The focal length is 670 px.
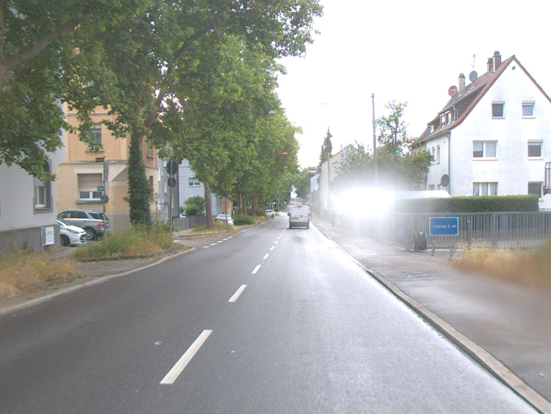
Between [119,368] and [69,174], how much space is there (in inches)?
1624

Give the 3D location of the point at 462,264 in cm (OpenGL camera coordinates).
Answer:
(483, -141, -1688)

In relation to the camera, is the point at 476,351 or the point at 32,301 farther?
the point at 32,301

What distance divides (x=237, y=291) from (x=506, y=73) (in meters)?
39.2

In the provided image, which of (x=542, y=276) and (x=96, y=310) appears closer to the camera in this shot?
(x=96, y=310)

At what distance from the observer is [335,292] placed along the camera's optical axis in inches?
545

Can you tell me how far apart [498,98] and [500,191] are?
20.9ft

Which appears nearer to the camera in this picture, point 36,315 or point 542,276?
point 36,315

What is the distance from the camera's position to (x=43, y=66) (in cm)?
1608

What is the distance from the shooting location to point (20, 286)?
40.9 feet

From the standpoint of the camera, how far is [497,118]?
155 feet

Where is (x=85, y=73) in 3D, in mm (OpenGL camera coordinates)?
(-5576, 3739, -19999)

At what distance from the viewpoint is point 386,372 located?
668 cm

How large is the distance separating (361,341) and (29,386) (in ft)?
12.8

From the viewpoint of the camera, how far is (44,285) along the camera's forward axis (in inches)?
524

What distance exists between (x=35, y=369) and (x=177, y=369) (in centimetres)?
144

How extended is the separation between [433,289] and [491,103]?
122 ft

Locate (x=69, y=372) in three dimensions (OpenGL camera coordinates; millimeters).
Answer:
(-2061, -1587, -6805)

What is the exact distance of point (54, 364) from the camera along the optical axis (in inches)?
281

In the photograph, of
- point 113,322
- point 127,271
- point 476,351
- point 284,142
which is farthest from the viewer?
point 284,142

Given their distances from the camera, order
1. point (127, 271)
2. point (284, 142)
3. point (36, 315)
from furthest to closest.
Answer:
1. point (284, 142)
2. point (127, 271)
3. point (36, 315)

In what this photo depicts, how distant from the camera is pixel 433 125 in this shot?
56861mm

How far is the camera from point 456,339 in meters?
8.38
